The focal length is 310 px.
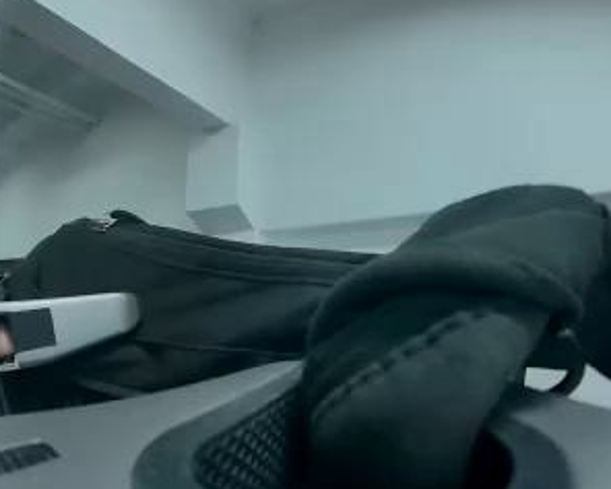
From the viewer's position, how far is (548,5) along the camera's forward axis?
109.3 cm

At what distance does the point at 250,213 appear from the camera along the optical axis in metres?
1.700

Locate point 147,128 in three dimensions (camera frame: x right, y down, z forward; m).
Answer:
(-1.270, -0.882, 2.280)

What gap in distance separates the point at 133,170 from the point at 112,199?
0.317 meters

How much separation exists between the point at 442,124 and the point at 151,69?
4.603 ft

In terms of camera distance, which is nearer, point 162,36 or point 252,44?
point 162,36

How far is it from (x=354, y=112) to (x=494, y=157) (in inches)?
29.84

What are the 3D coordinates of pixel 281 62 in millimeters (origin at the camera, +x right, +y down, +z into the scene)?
(-175, -1124, 1762)

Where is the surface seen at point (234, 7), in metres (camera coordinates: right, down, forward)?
(-0.514, -1.522, 1.703)

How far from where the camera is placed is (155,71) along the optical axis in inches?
50.05

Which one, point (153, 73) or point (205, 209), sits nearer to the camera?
point (153, 73)

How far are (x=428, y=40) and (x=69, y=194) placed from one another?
331.2 centimetres

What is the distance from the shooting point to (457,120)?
1.314 meters

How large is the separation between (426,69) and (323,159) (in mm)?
736

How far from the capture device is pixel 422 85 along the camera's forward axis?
1.393 meters

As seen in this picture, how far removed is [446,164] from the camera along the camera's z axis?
1332 mm

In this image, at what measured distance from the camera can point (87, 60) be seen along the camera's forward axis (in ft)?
3.674

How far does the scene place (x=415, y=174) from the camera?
1392 mm

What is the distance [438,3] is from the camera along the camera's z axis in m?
1.362

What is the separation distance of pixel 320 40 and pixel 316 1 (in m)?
0.360

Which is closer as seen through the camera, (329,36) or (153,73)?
(153,73)
